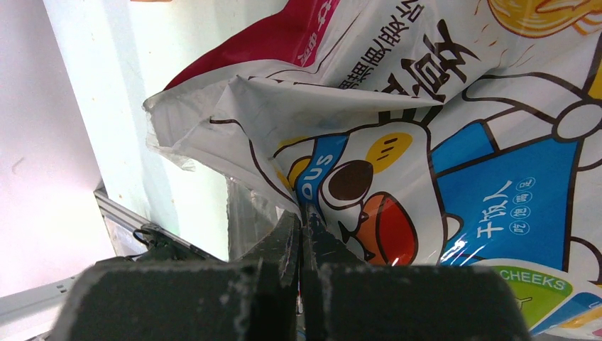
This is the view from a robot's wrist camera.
How much further away from here is the spot at x=20, y=267 than the spot at x=399, y=78?
A. 84.9 cm
B. 31.9 cm
C. 52.1 cm
D. 138.5 cm
C

Give the 3D distance separating the spot at x=267, y=45 and the spot at x=399, y=78.
A. 3.7 cm
B. 7.9 cm
C. 2.5 cm
D. 5.4 cm
B

Can you tell how far the spot at x=267, y=45 is from the camera?
A. 18.1 cm
B. 2.9 cm
C. 5.4 cm
D. 9.9 cm
A

distance from camera to the spot at x=28, y=123?
A. 41.5 cm
B. 62.1 cm
B

